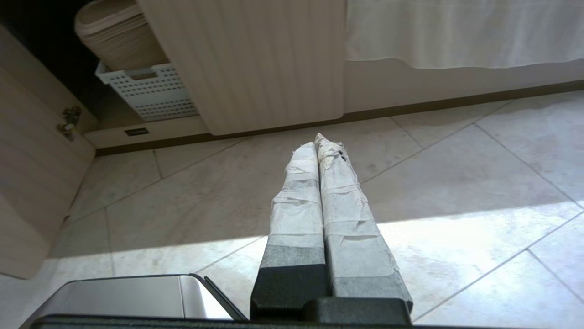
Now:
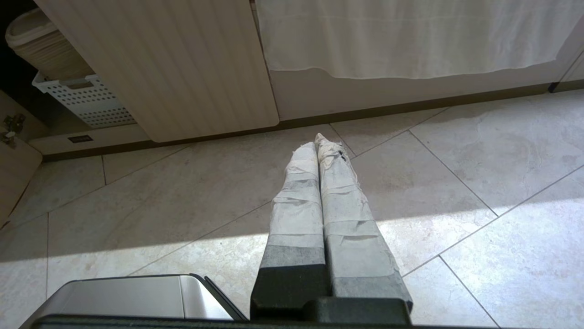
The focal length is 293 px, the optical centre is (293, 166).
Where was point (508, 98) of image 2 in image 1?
[577, 89]
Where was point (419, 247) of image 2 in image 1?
[504, 241]
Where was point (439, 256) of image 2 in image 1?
[527, 249]
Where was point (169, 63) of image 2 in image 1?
[246, 51]
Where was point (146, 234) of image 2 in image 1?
[213, 228]
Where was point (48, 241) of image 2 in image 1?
[109, 236]
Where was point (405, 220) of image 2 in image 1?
[486, 214]
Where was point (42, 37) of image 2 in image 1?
[113, 26]
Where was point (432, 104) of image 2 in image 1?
[497, 97]
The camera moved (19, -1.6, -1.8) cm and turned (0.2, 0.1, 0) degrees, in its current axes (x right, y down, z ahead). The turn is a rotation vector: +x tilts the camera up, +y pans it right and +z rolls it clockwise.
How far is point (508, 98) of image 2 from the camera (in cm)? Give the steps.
Same point in image 1: (577, 89)
Lens distortion: small
With the camera's turn undone = (577, 89) rotated by (-0.2, -0.1, 0) degrees = (576, 90)
Shift in x = 576 - 508 = 68 px
Pixels from centre = 576 - 293 = 283 px
Depth = (focal length * move right - pixels from centre * move ahead) / shift = (293 * 19 - 283 * (-1.8)) / 68 = (5567 - (-509.4)) / 68 = 6076.4 / 68 = 89.4 cm
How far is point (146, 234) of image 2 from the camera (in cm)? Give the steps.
Same point in image 1: (213, 228)
Lens distortion: small
With the camera's turn undone = (213, 228) rotated by (-0.2, -0.1, 0) degrees = (212, 229)
Shift in x = 212 - 146 = 66 px
Pixels from centre = 212 - 293 = -81 px
Depth = (focal length * move right - pixels from centre * move ahead) / shift = (293 * 19 - (-81) * (-1.8)) / 66 = (5567 - 145.8) / 66 = 5421.2 / 66 = 82.1 cm
